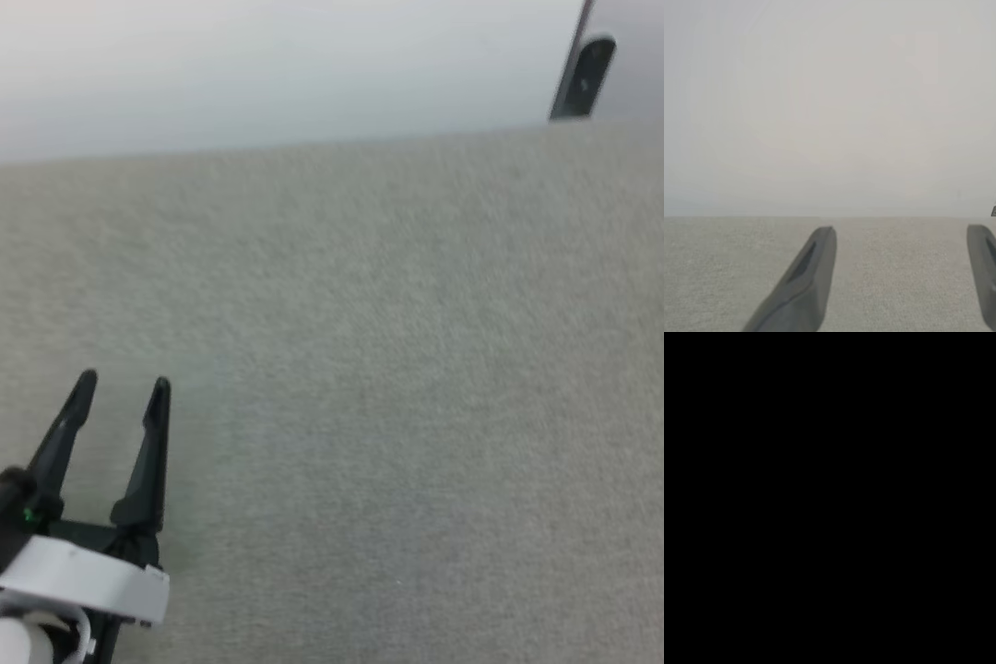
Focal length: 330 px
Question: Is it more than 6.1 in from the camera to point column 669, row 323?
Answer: Yes.

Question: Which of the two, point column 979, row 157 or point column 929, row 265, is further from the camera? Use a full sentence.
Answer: Comparing point column 929, row 265 and point column 979, row 157, the more distant object is point column 979, row 157.

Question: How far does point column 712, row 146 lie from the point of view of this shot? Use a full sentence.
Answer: The range from the camera to point column 712, row 146 is 21.3 in.

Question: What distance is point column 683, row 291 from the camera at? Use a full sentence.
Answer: Measured from the camera, point column 683, row 291 is 10.9 in away.

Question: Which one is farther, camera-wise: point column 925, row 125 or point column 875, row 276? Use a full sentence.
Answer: Of point column 925, row 125 and point column 875, row 276, the more distant from the viewpoint is point column 925, row 125.

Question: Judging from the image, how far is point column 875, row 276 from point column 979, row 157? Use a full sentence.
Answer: Point column 875, row 276 and point column 979, row 157 sit about 17.1 in from each other.

